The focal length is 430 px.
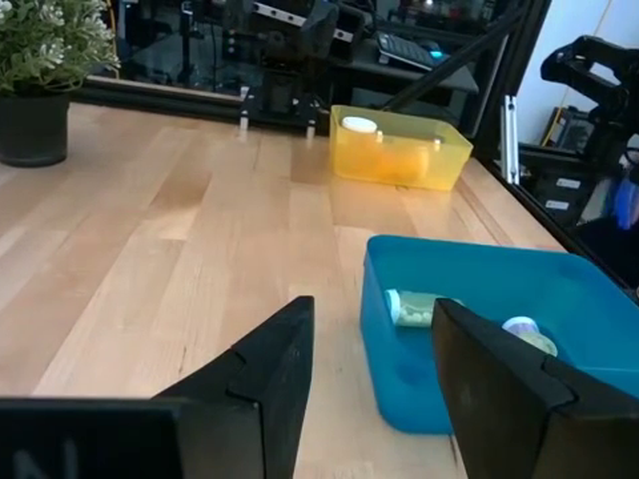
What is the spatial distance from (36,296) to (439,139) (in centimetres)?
55.4

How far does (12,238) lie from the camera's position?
0.358 metres

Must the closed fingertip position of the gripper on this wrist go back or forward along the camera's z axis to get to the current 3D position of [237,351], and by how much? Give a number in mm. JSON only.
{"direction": "back", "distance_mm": 34}

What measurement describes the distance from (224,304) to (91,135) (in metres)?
0.382

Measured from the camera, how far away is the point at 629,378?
0.229 meters

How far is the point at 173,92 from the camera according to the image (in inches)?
28.61

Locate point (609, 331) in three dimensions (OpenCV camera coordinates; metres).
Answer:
(0.207, 0.066, 0.297)

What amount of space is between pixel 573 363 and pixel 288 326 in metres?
0.321

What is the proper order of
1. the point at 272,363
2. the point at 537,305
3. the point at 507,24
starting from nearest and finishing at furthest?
1. the point at 272,363
2. the point at 537,305
3. the point at 507,24

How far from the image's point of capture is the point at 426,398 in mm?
231

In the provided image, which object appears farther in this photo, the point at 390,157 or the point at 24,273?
the point at 390,157

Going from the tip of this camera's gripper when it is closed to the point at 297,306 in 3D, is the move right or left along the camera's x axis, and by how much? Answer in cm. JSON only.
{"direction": "left", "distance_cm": 1.9}

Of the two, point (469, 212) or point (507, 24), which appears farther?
point (507, 24)

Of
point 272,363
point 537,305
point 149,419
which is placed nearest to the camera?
point 149,419

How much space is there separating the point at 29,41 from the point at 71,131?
0.667 ft

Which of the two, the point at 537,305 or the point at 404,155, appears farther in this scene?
the point at 404,155

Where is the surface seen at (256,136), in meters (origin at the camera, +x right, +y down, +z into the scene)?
(-0.097, -0.159, 0.670)

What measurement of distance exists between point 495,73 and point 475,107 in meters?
0.064

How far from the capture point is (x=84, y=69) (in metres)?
0.427

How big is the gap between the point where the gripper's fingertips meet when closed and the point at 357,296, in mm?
256

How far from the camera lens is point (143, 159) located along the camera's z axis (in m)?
0.534

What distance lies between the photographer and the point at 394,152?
559mm

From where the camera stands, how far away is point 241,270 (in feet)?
1.207

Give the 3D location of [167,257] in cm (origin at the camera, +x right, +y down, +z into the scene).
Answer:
(-12.9, 1.5, 36.9)

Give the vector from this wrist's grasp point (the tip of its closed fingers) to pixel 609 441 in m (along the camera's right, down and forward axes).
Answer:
(0.017, 0.002, -0.064)

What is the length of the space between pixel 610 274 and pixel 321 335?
344mm

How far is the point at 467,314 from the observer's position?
9.2cm
